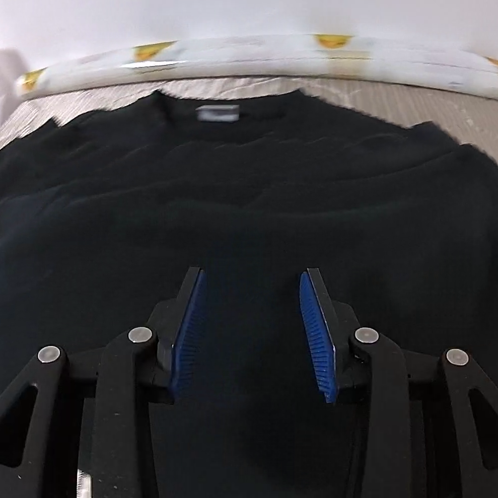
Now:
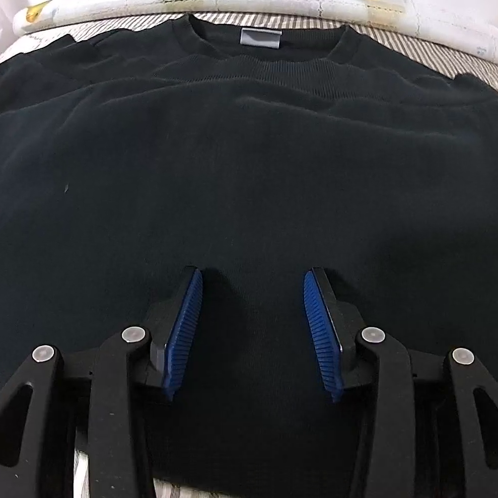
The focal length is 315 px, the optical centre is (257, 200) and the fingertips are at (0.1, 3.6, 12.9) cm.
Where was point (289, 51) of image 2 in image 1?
[244, 125]
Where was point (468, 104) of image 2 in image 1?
[418, 165]
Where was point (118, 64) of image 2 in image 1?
[94, 150]
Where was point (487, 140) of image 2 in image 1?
[436, 203]
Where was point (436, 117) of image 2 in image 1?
[379, 189]
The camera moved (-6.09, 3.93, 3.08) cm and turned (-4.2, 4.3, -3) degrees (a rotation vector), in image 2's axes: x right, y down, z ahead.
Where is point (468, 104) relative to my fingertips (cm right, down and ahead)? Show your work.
Same point in image 1: (418, 165)
Lens distortion: too large to triangulate
Depth by eye ~ 19.1 cm
Right of the camera ~ 15.9 cm
Down from the camera ~ -7.2 cm
Offset = (right, down, depth) - fingertips = (15.9, -7.2, 19.1) - (0.1, 3.6, 12.9) = (15.8, -10.8, 6.2) cm
Between the fingers? no
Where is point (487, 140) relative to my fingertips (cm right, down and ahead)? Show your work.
Same point in image 1: (436, 203)
Lens distortion: too large to triangulate
Depth by eye ~ 16.3 cm
Right of the camera ~ 15.0 cm
Down from the camera ~ -3.9 cm
Offset = (right, down, depth) - fingertips = (15.0, -3.9, 16.3) - (0.1, 3.6, 12.9) = (14.9, -7.5, 3.4) cm
Between the fingers? no
